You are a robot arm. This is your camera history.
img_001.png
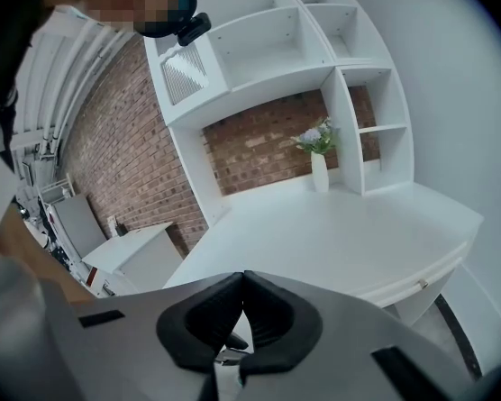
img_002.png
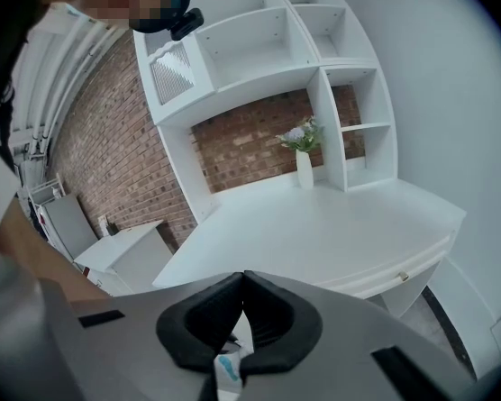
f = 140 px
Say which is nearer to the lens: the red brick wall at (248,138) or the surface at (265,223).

the surface at (265,223)

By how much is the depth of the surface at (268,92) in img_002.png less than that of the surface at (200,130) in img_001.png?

20.1 centimetres

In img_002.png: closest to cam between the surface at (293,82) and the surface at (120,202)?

the surface at (293,82)

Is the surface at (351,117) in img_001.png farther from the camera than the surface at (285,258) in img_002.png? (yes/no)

yes

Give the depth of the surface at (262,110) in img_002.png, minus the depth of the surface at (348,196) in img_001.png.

17.5 centimetres

